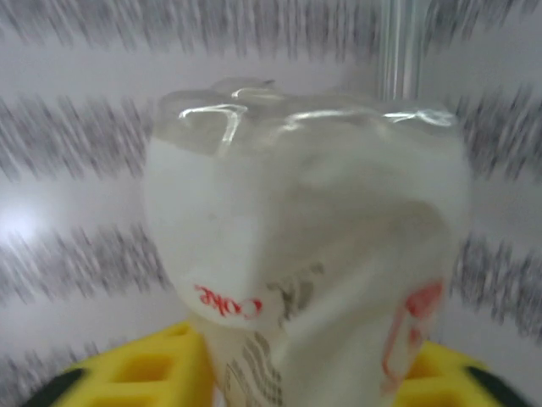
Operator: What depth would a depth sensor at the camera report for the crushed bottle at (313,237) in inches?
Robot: 2 inches.
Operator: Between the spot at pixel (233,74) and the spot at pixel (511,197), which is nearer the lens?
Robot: The spot at pixel (511,197).
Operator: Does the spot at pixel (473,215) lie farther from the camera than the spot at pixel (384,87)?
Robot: No.
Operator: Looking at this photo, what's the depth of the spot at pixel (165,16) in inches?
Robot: 14 inches.
